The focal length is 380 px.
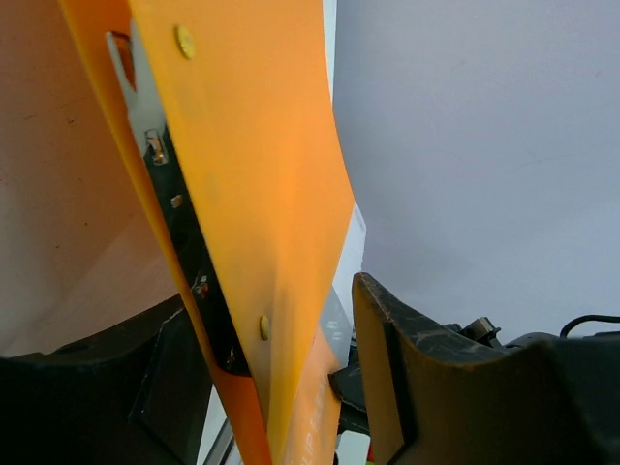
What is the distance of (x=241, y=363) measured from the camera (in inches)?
4.19

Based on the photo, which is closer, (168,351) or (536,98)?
(168,351)

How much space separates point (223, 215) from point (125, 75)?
0.124ft

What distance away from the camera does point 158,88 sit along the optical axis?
7.2 cm

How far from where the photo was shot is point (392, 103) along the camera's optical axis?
512mm

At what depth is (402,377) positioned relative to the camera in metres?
0.07

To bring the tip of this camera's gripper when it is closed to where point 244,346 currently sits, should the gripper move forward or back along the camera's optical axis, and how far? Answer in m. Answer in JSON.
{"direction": "back", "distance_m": 0.048}

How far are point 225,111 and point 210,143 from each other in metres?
0.01

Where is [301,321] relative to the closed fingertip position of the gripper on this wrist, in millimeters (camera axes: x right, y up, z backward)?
(5, -17, -3)

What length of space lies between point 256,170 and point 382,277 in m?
0.64

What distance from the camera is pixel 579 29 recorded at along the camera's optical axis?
0.40m

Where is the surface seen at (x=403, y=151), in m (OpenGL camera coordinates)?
(0.146, 0.123, -0.550)

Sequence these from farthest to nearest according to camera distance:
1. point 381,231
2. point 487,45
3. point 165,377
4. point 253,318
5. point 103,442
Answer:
point 381,231 → point 487,45 → point 253,318 → point 165,377 → point 103,442

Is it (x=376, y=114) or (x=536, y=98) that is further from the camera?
(x=376, y=114)

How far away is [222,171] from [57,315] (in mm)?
93

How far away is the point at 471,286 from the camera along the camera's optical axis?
0.67 meters

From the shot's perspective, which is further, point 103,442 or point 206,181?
point 206,181

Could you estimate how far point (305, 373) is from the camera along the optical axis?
0.524 ft

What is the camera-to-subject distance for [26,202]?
0.389 feet

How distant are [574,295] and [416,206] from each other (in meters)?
0.30

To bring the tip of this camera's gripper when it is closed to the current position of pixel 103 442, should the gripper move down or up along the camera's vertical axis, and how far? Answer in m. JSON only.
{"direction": "down", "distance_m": 0.019}

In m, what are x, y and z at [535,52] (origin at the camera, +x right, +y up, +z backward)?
(0.264, 0.208, -0.426)

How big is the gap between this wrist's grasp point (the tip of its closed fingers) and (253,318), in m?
0.04

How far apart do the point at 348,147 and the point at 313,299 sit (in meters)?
0.44

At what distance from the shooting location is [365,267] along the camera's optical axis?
2.378 ft

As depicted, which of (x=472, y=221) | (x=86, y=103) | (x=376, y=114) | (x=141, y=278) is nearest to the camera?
(x=86, y=103)

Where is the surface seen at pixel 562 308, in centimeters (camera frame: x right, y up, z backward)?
(44.1, -12.3, -64.0)
